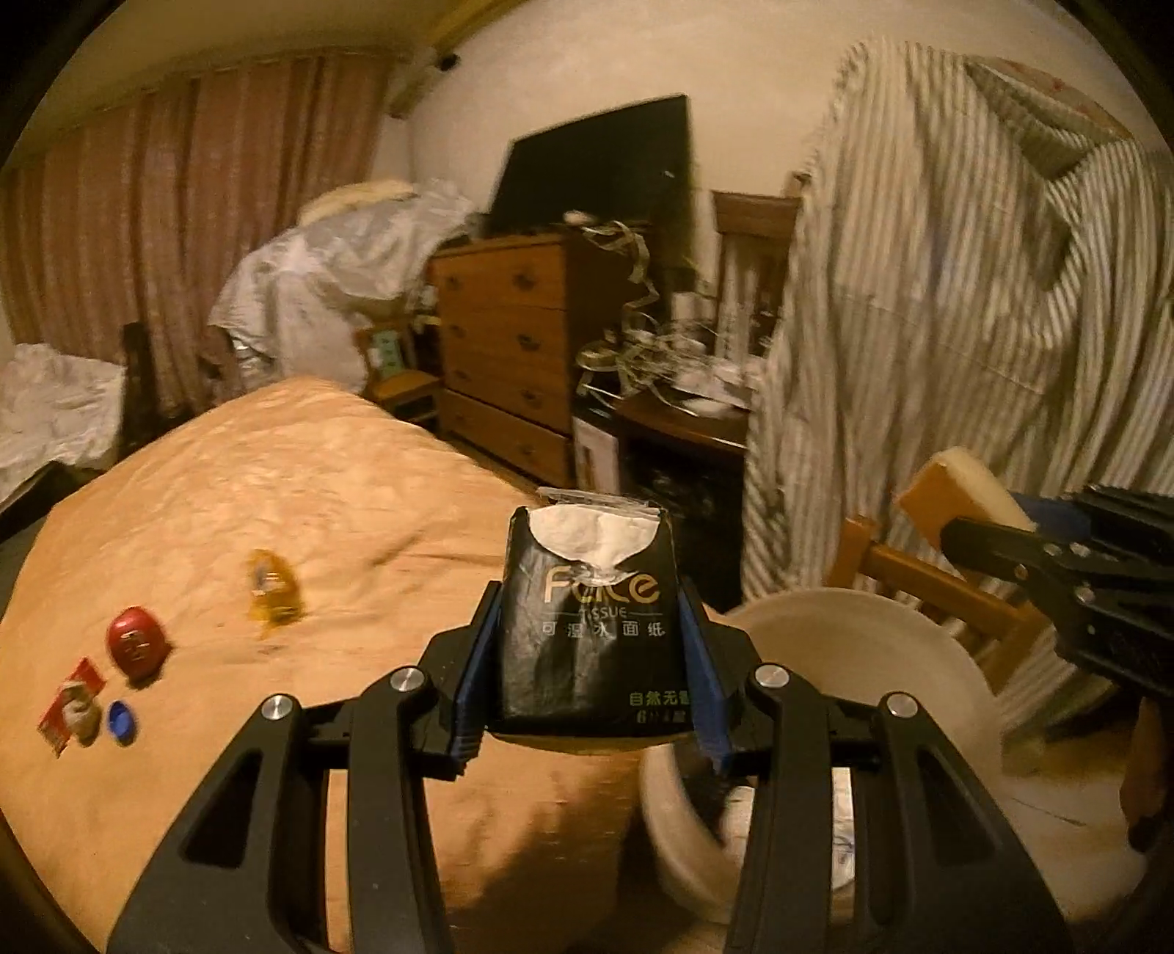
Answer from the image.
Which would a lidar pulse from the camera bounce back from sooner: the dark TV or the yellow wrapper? The yellow wrapper.
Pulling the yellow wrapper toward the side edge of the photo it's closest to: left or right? Left.
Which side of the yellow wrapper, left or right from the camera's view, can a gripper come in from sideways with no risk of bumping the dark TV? Left.
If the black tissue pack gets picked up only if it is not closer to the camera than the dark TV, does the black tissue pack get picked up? No.
